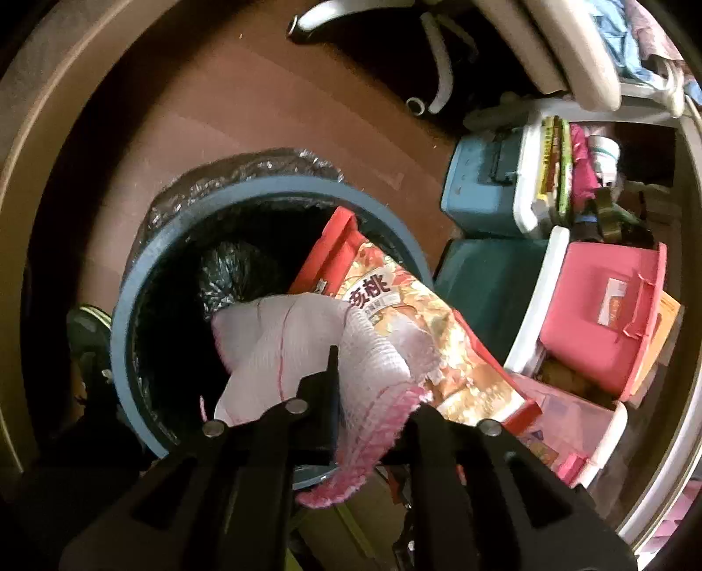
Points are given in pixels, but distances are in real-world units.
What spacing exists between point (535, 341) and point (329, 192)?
43.1 centimetres

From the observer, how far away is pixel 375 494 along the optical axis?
455 millimetres

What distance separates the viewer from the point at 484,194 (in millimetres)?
528

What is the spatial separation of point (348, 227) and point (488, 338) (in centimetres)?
41.2

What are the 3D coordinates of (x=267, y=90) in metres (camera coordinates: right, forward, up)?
(-0.149, 0.381, 0.356)

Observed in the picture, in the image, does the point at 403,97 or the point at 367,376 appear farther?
the point at 403,97

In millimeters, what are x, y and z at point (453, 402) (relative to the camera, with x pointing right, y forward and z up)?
(57, 131, -64)

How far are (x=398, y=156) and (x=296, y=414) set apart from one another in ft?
1.967

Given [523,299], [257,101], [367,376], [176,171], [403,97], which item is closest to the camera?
[367,376]

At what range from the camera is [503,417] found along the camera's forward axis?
12.4cm

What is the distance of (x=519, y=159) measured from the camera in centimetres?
42.7

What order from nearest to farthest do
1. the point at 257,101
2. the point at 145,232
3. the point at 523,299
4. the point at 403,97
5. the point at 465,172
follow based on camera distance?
the point at 145,232, the point at 257,101, the point at 523,299, the point at 403,97, the point at 465,172

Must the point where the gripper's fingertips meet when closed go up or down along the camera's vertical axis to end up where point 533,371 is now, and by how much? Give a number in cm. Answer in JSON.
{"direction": "down", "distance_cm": 12.4}

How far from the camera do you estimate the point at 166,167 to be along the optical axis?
33.3 centimetres

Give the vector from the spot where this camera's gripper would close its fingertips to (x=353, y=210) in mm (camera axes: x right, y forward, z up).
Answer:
(4, 58, 89)

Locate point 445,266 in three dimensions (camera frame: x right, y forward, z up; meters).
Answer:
(0.244, 0.651, 0.049)

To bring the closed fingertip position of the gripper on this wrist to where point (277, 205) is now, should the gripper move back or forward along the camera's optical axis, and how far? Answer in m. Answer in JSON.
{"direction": "forward", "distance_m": 0.038}

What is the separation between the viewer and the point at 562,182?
1.272 ft

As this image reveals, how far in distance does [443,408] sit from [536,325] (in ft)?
1.205

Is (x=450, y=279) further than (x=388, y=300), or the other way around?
(x=450, y=279)

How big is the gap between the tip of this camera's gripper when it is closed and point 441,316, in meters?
0.062

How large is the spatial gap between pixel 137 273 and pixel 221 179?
7.5 centimetres

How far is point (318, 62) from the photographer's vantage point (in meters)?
0.407

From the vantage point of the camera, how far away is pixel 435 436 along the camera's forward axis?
0.064 m

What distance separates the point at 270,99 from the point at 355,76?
0.205 meters

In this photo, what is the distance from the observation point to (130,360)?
0.125 metres

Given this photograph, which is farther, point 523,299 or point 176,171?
point 523,299
